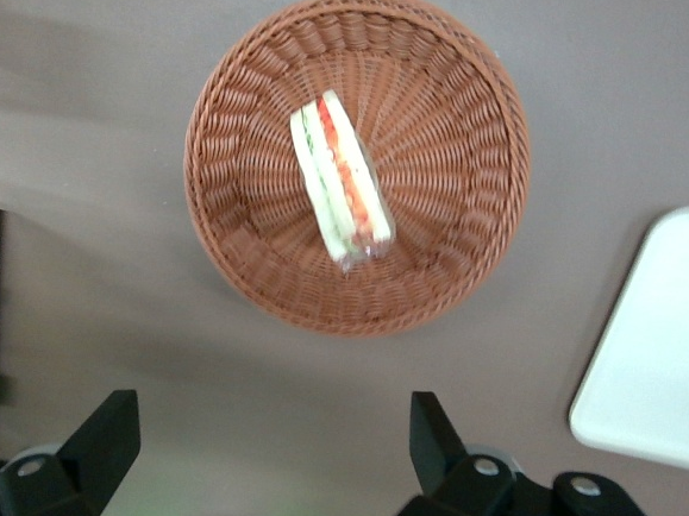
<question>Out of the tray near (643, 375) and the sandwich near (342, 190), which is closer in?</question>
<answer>The sandwich</answer>
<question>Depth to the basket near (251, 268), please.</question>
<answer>44.2 centimeters</answer>
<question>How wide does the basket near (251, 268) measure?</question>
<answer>29.0 centimeters</answer>
